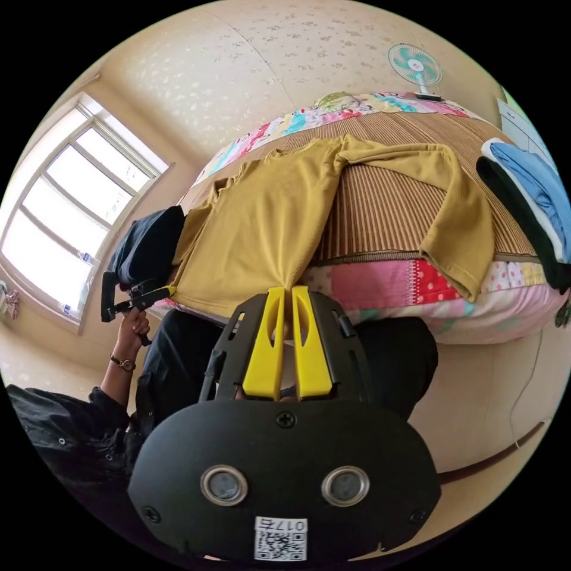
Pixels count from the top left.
[request] What's the camera depth reading for the surface at (388, 326)?
a: 209 millimetres
b: 114 millimetres
c: 62 millimetres
[reply] a
[request] How far is the surface at (423, 276) from me, looking through this camera?
a: 276 millimetres
b: 181 millimetres
[reply] b
[request] What distance is the surface at (349, 433) from the camera at?
a: 56 millimetres
b: 38 millimetres
[reply] b
[request] What's the range from the camera to the surface at (413, 275)?
a: 86 millimetres
b: 188 millimetres
c: 412 millimetres
[reply] b
[request] Depth of the surface at (267, 372) from the viewer?
a: 92 millimetres
b: 65 millimetres
[reply] b
[request] Compute the depth of the surface at (177, 263) in camera coordinates.
a: 521 millimetres
b: 784 millimetres
[reply] a
